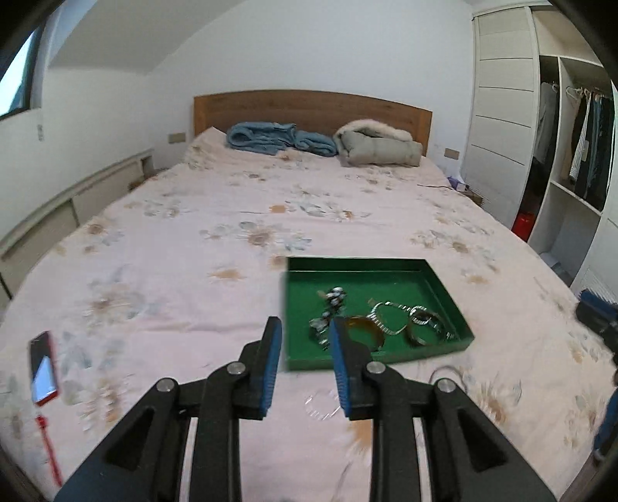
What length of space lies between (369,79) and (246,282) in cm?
178.7

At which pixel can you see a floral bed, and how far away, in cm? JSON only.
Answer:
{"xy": [216, 232], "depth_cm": 59.3}

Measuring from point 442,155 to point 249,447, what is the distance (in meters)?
2.285

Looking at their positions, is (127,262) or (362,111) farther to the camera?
(362,111)

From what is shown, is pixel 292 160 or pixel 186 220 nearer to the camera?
pixel 186 220

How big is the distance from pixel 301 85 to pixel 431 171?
43.50 inches

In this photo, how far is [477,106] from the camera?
1.349 m

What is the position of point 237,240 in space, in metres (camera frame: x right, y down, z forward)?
(-0.168, -0.049, 0.562)

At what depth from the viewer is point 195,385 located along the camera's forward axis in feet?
0.239

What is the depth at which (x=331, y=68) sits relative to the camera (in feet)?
4.349

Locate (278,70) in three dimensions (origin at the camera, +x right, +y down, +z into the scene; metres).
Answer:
(-0.206, -1.396, 1.327)

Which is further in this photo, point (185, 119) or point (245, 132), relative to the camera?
point (185, 119)

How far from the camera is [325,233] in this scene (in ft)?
2.009

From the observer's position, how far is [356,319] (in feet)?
1.179

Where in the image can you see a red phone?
(43, 369)

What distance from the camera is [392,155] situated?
4.054ft

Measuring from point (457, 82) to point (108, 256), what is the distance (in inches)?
99.50

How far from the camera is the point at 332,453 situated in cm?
19.8

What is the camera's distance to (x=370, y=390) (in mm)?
73
